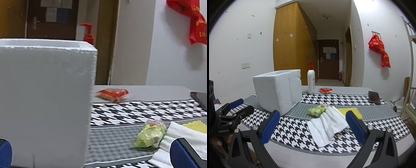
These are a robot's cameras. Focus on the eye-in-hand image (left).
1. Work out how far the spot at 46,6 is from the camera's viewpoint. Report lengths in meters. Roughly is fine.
3.53
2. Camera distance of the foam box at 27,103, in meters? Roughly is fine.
0.20
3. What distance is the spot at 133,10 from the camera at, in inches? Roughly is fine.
71
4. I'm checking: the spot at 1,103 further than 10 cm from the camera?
yes
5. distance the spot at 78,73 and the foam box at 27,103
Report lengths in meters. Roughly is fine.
0.07
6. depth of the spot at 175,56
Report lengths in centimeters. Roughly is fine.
159
